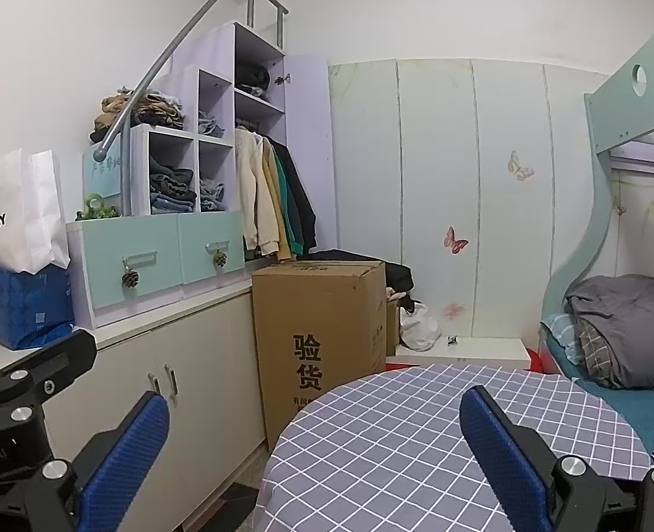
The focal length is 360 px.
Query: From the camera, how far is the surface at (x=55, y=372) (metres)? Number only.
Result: 0.103
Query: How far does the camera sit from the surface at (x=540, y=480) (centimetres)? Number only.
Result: 6.1
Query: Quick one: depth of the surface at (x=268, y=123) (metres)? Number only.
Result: 1.905
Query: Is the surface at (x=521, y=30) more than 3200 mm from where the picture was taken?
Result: No.
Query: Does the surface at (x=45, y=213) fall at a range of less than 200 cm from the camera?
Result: Yes.
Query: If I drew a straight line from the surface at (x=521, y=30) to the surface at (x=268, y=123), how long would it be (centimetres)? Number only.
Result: 153.0
